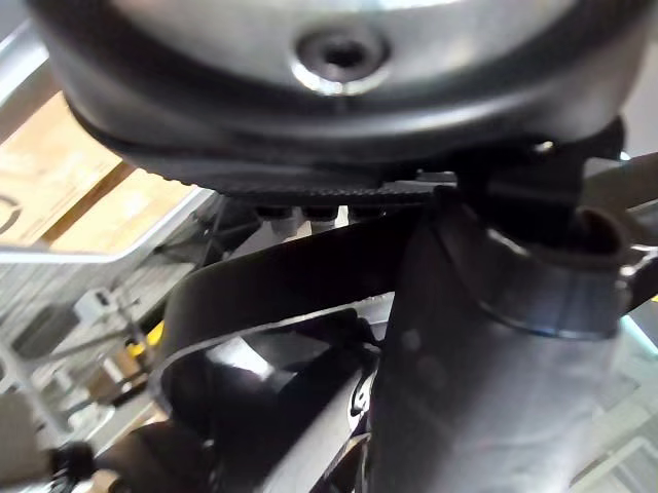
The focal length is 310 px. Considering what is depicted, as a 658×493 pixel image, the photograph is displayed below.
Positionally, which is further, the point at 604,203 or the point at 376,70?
the point at 604,203

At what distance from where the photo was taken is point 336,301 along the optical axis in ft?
0.282

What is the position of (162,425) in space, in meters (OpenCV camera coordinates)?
(-0.078, 0.071, 0.134)

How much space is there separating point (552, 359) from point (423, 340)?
0.021 metres

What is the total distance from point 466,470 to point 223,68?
8.3 cm

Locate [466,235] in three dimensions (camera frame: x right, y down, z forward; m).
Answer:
(0.020, -0.004, 0.050)

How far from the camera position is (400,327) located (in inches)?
2.63

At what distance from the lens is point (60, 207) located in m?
0.465

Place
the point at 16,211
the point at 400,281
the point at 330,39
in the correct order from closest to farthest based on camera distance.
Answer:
the point at 330,39
the point at 400,281
the point at 16,211

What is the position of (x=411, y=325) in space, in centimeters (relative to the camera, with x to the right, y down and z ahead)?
(1.4, 1.3, 6.3)

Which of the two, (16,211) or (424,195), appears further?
(16,211)

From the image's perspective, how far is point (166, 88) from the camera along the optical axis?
42 mm

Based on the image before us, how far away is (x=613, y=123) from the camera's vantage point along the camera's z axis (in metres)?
0.053

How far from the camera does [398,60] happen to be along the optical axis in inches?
1.57

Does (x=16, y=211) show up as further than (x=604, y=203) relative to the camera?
Yes

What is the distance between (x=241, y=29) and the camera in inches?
1.46

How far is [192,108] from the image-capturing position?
0.143ft

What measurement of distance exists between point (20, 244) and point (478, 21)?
2.163 ft

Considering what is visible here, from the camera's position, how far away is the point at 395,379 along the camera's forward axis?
70 mm

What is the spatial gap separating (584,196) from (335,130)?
2.87 inches

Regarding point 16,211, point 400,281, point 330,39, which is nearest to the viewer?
point 330,39
